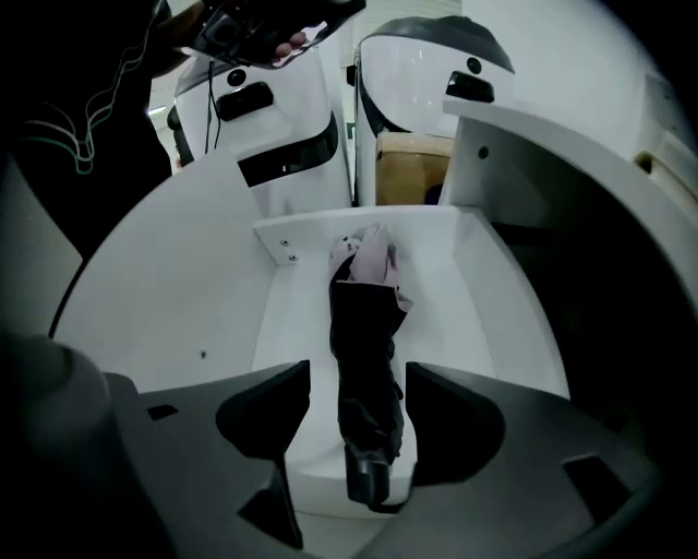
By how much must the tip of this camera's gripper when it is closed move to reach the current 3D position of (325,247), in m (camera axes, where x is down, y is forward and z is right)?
(-0.102, 0.136, -0.030)

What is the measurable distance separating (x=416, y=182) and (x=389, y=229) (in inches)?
6.43

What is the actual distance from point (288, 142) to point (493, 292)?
55.0 centimetres

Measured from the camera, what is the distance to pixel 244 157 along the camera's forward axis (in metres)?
0.35

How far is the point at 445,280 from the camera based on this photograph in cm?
21.5

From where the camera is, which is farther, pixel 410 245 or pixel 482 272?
pixel 410 245

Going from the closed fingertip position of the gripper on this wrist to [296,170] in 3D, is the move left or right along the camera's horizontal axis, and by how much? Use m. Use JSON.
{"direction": "left", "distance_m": 0.152}

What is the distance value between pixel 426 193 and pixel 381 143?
0.14m

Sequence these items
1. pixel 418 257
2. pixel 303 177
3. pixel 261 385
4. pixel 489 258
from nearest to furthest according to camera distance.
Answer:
pixel 261 385, pixel 489 258, pixel 418 257, pixel 303 177

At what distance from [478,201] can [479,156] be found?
0.224ft

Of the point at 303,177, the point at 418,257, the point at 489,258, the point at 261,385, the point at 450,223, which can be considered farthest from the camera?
the point at 303,177

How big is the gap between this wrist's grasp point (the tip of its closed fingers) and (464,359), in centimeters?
14.9

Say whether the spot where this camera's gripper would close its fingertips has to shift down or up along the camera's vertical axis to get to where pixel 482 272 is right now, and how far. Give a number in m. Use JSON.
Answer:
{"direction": "up", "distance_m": 0.063}

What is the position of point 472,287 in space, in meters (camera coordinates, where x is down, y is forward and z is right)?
(0.010, 0.189, 0.162)

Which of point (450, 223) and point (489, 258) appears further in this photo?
point (450, 223)

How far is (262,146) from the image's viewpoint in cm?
34.5

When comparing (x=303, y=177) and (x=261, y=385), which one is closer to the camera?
(x=261, y=385)

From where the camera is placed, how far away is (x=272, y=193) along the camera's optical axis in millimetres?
436

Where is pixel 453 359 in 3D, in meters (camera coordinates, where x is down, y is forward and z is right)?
(0.090, 0.158, 0.116)

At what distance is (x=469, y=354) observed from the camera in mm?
156

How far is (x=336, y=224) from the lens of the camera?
0.21 metres

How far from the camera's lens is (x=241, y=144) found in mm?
328

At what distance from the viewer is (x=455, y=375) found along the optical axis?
6.1 centimetres

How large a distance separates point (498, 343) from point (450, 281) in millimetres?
103

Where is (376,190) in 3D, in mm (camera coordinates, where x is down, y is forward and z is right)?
(-202, 343, 60)

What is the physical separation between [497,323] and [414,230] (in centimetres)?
15.6

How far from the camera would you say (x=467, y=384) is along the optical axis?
5.0 cm
